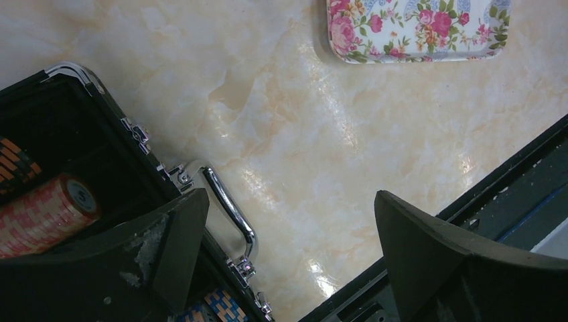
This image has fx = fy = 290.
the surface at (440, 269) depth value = 0.083 m
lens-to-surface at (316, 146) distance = 0.282 m
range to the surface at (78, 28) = 0.204 m
